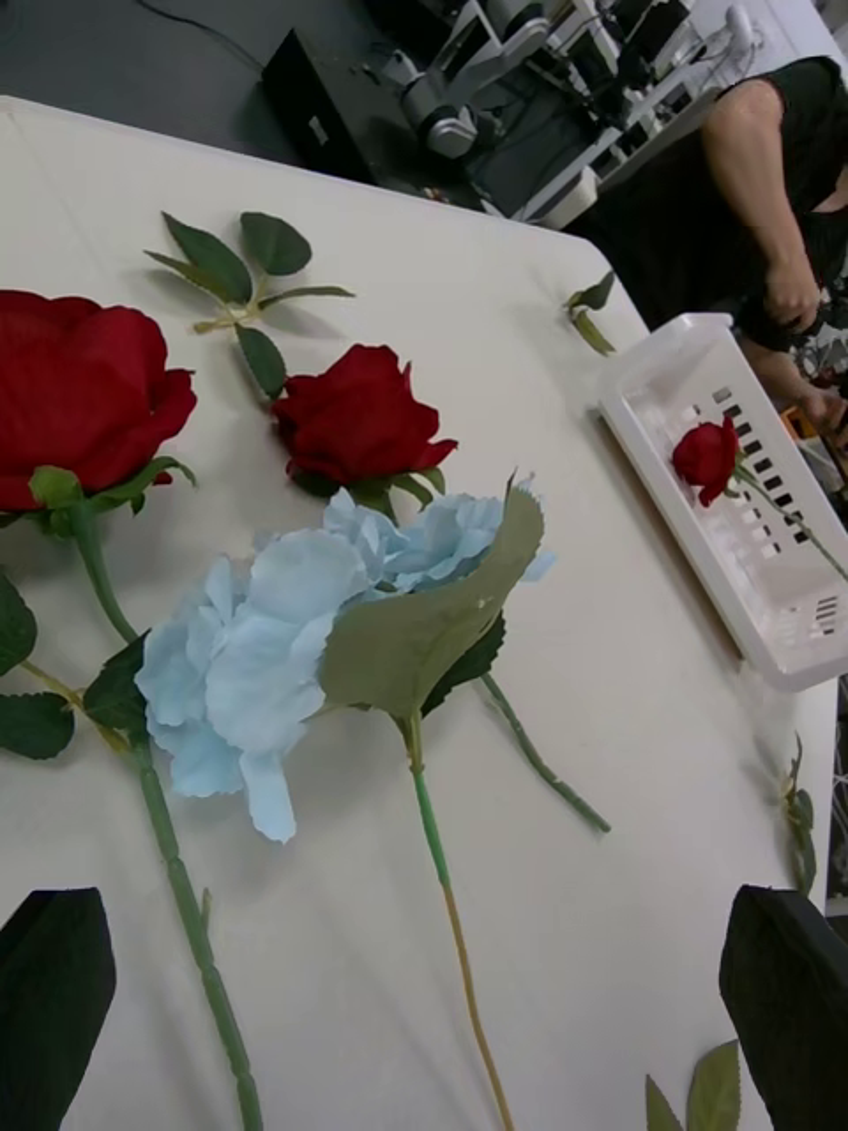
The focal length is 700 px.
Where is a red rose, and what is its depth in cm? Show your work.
Location: (363, 414)
Endpoints: (292, 456), (413, 397)
Size in the image = √((413 - 292)² + (456 - 397)²) = 135 px
True size ≈ 6.4 cm
Depth = focal length × true size / size in the image = 700 × 6.4 / 135 = 33.2 cm
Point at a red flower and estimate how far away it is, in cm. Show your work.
Location: (711, 456)
Endpoints: (691, 431), (729, 478)
Size in the image = √((729 - 691)² + (478 - 431)²) = 60 px
True size ≈ 6.4 cm
Depth = focal length × true size / size in the image = 700 × 6.4 / 60 = 74.7 cm
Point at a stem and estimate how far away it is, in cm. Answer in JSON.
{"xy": [525, 744], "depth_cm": 38.7}
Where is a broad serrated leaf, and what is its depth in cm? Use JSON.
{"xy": [45, 725], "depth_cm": 20.0}
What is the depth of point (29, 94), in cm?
143.3
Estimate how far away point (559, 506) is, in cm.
55.4
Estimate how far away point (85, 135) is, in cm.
34.4
